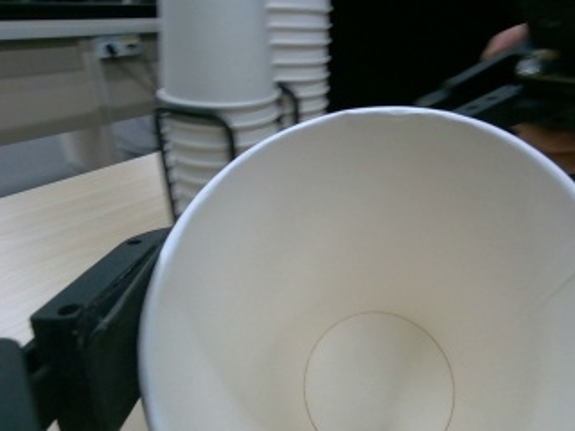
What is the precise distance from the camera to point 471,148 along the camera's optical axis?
0.277 ft

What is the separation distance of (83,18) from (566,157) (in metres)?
1.354

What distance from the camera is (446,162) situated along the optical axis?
0.294 feet

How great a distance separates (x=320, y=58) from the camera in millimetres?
337

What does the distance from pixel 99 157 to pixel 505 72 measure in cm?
142.1

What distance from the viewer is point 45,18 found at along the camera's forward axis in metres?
1.154

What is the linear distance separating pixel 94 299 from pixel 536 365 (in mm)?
85

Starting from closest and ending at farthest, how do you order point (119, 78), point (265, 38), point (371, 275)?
point (371, 275) → point (265, 38) → point (119, 78)

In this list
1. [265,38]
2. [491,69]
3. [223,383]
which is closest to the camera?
[223,383]

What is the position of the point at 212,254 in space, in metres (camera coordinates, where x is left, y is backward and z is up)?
(0.017, -0.090, -0.009)

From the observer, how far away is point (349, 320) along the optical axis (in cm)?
13.6

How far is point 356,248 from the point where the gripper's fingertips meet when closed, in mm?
7

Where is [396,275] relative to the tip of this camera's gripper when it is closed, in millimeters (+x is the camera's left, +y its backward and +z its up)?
(-15, -9, -11)

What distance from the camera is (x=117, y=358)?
70 mm

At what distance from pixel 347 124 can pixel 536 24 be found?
142 mm

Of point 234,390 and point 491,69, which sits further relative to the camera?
point 491,69

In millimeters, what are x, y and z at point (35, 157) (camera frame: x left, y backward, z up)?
(988, -1616, 230)

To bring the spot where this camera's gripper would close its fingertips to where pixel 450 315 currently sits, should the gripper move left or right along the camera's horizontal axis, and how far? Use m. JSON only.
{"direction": "right", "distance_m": 0.028}

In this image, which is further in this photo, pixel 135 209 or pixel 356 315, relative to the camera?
pixel 135 209

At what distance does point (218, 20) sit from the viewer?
24.3 centimetres

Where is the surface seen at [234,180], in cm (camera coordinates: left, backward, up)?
(1.2, -9.1, 0.8)

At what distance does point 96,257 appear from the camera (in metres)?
0.336

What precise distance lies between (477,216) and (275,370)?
7.2cm

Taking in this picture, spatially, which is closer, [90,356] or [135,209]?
[90,356]

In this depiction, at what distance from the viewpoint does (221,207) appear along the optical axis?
0.090 meters

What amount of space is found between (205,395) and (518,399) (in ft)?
0.219

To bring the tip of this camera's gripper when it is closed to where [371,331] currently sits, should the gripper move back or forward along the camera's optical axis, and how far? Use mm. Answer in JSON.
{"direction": "forward", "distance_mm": 21}
